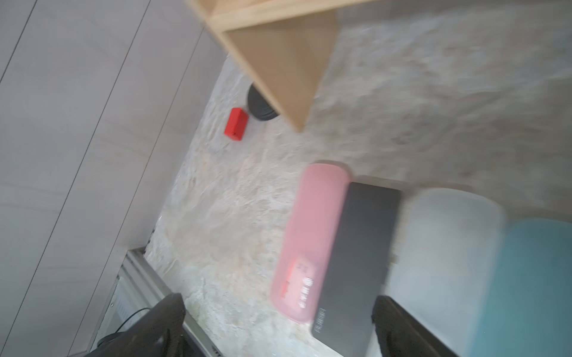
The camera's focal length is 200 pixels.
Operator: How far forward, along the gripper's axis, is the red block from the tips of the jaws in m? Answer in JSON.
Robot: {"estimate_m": 0.378}
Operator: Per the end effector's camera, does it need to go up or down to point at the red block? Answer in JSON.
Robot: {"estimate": "up"}
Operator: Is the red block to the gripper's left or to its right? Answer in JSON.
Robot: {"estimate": "left"}
